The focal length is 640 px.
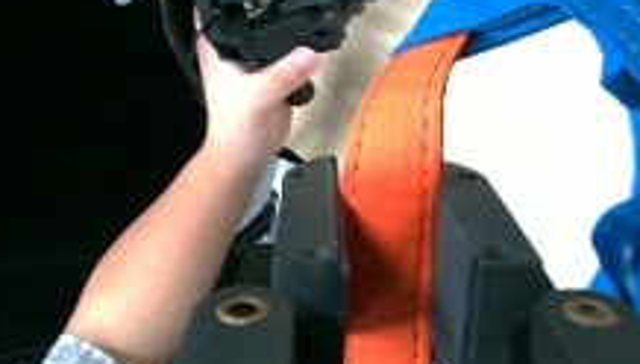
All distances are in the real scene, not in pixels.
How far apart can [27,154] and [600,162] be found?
1133 millimetres

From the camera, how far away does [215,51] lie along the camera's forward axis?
394 millimetres

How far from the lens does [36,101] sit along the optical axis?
46.31 inches

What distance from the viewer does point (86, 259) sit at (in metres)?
1.400

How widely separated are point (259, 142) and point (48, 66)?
0.868m

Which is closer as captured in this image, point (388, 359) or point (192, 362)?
point (192, 362)

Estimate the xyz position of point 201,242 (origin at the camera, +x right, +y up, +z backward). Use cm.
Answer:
(-8.7, -4.4, -47.2)

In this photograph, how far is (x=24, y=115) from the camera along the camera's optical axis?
117.8 cm

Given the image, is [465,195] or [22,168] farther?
[22,168]

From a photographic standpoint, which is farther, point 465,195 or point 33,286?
point 33,286

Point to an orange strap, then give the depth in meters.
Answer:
(386, 259), 0.096 meters

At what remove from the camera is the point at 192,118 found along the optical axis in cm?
137.1

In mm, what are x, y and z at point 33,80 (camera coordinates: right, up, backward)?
(-520, 184, -1156)

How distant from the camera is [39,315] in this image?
1.366 metres

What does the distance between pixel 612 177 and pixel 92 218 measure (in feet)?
4.003

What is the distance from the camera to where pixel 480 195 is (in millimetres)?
92

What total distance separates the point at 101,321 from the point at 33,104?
2.733 ft

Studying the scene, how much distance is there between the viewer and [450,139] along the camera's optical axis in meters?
0.412
